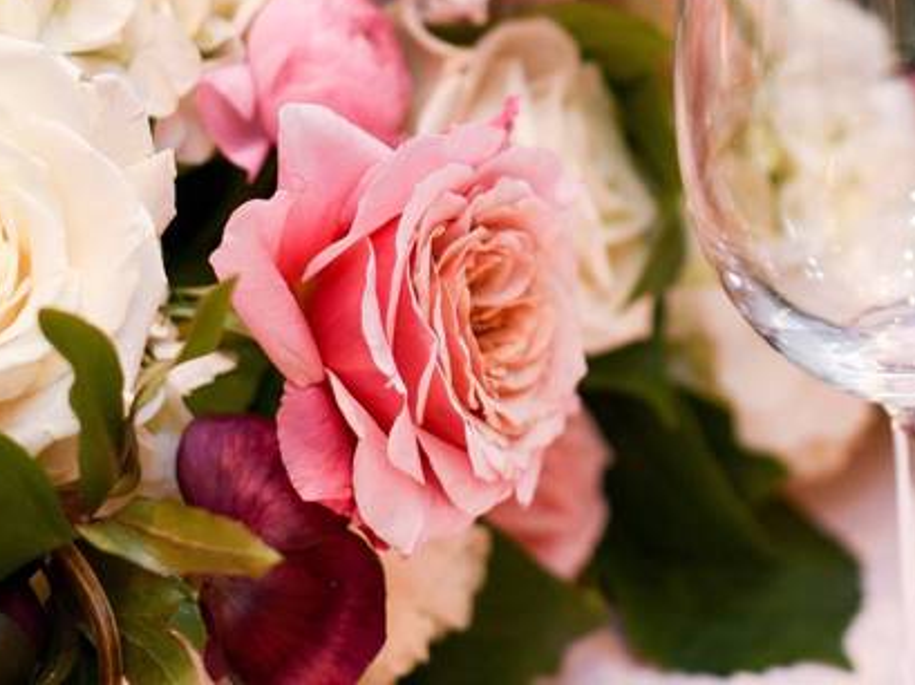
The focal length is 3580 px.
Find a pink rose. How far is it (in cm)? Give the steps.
Pixel: (410, 318)
Edge pixels: (383, 144), (446, 533)
Apparent size = sqrt((446 - 383)^2 + (533 - 144)^2) = 394 px
Real size: about 6.7 cm
Depth = focal length * real size / apparent size = 3580 * 6.7 / 394 = 60.9 cm
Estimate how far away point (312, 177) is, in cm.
61.2
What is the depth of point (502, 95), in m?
0.69
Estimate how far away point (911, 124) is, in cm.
59.5
